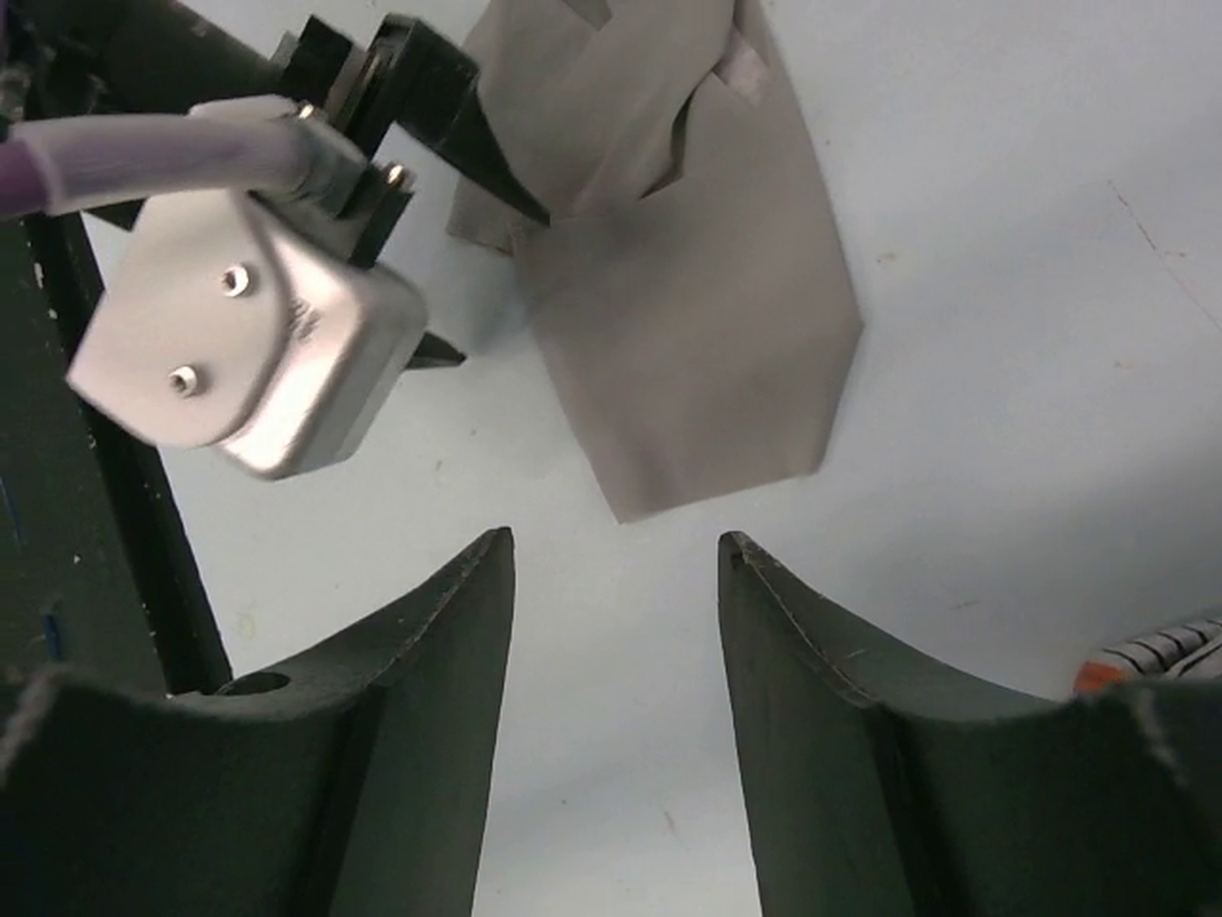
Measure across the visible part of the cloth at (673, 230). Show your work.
Actual size ≈ 12.0 cm
Edge pixels: (521, 271), (826, 190)
Size in pixels = √((826 - 521)² + (271 - 190)²) = 316 px
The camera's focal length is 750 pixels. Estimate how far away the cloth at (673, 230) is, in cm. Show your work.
Depth = focal length × actual size / size in pixels = 750 × 12.0 / 316 = 28.5 cm
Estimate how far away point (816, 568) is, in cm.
25.6
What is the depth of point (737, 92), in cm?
27.8
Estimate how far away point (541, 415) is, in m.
0.295
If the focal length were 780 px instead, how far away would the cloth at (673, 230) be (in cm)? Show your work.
Depth = focal length × actual size / size in pixels = 780 × 12.0 / 316 = 29.6 cm
